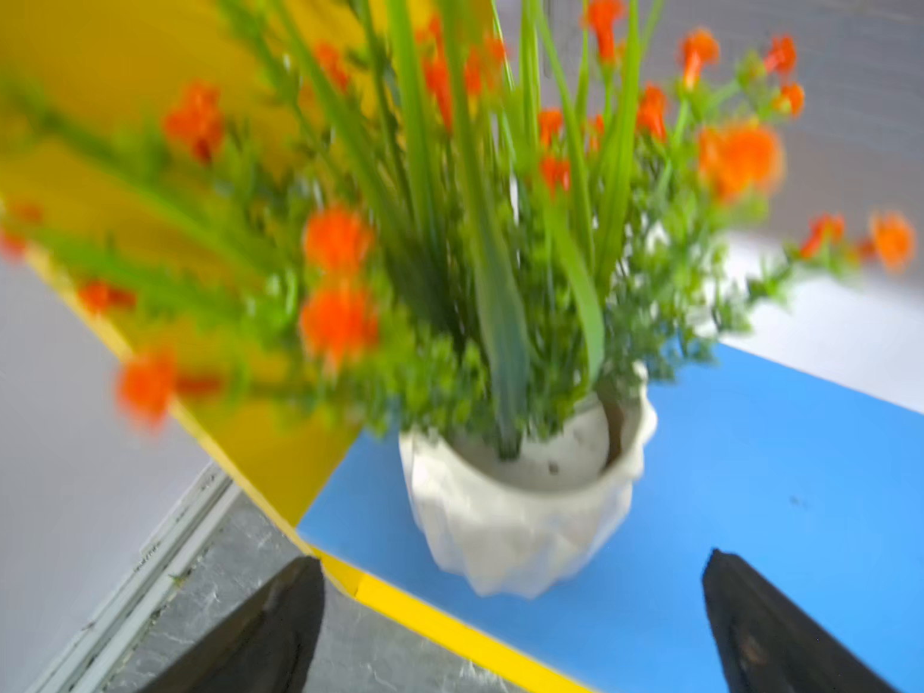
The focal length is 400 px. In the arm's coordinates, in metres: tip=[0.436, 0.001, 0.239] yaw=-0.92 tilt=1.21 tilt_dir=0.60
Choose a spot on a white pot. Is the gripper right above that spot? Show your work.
White pot: at (523, 525)
Spot straight below the gripper: (478, 643)
Error right in the image ~ 0.007 m
Error up in the image ~ 0.017 m
Image right, in the arm's axes = (cos(yaw), sin(yaw)) = (cos(-0.92), sin(-0.92)) = (0.606, -0.796)
Image up, in the arm's axes = (-sin(yaw), cos(yaw)) = (0.796, 0.606)
Move = error right * image right + error up * image up = 0.007 * (0.606, -0.796) + 0.017 * (0.796, 0.606) = (0.018, 0.005) m
Target = tip + move = (0.436, 0.001) + (0.018, 0.005) = (0.454, 0.006) m
Length of the move = sqrt(0.018**2 + 0.005**2) = 0.019 m
Lined up (within 0.02 m)? 0.019 < 0.02, so yes
